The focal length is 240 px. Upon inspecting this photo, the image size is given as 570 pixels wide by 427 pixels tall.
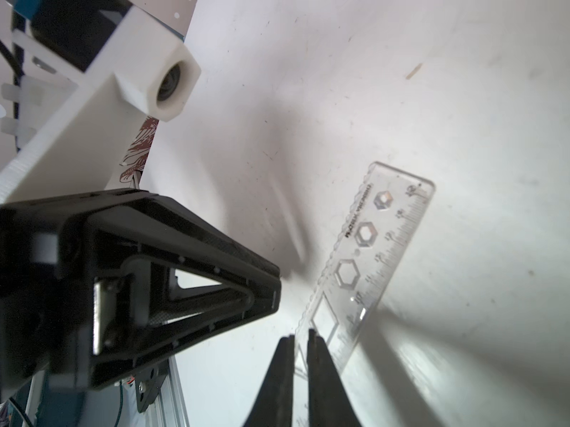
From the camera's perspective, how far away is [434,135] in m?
0.088

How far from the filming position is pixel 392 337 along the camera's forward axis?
0.308 feet

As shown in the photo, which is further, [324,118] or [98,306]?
[324,118]

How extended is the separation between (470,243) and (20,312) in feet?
0.456

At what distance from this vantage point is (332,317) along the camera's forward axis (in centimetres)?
10.7

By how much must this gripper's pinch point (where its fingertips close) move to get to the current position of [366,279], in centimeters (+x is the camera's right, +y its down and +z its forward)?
(2.9, -2.4, 0.3)

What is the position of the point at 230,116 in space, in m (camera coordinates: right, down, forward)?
(-0.050, -0.084, 0.223)

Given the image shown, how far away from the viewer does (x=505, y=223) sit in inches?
2.75

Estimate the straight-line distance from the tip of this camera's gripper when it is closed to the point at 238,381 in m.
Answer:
0.094

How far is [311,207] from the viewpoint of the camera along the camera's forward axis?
13.0 centimetres

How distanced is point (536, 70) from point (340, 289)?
97 mm

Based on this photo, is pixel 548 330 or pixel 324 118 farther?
pixel 324 118

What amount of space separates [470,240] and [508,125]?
3.6 cm

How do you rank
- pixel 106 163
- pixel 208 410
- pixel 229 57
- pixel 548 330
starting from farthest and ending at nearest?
pixel 229 57 > pixel 208 410 > pixel 106 163 > pixel 548 330

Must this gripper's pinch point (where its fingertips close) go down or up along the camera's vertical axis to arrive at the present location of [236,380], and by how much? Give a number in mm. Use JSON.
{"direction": "down", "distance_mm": 55}

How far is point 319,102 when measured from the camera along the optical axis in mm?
138

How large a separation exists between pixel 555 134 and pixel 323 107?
0.095m

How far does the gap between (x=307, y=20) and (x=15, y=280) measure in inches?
7.41

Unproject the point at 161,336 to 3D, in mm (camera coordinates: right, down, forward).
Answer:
(-52, 49, 105)

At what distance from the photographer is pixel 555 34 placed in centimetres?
6.8

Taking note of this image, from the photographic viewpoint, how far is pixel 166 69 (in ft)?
0.313

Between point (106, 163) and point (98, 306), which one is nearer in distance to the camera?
point (98, 306)

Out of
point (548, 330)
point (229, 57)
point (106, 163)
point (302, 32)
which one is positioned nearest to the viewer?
point (548, 330)

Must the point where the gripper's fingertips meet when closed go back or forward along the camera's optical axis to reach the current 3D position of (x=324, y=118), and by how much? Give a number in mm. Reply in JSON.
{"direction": "forward", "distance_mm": 38}

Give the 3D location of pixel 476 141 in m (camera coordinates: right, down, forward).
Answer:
(0.065, -0.023, 0.078)

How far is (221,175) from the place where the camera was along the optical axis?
0.217 metres

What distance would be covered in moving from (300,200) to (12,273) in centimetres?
11.2
